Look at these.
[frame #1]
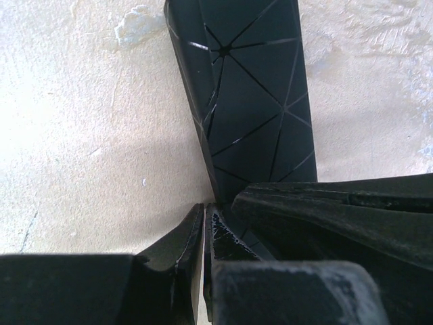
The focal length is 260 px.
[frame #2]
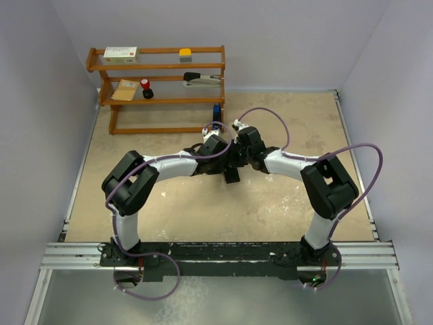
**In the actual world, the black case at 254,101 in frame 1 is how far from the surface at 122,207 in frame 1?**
approximately 8.9 cm

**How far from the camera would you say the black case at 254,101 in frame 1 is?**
approximately 11.4 cm

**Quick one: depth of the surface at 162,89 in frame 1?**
approximately 13.2 cm

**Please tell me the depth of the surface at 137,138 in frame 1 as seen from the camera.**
approximately 13.4 cm

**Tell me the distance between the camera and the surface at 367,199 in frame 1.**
approximately 8.0 cm

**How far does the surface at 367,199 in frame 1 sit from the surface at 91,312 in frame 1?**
approximately 7.9 cm

